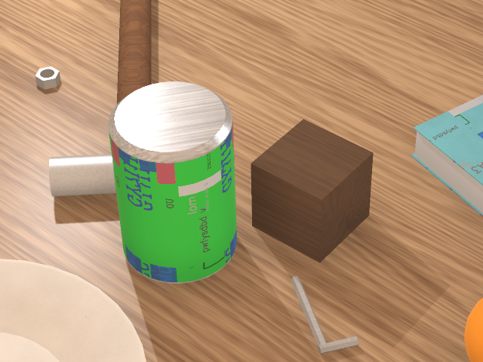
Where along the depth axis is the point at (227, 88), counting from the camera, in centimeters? 92.5
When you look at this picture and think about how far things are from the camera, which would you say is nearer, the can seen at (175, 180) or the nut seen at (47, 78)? can
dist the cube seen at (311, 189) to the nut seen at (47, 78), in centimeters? 26.5
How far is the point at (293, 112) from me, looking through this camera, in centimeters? 90.2
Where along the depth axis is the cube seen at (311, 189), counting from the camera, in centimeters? 75.9
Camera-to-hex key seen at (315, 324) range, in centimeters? 74.4
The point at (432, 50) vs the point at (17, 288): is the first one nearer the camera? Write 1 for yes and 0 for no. 0
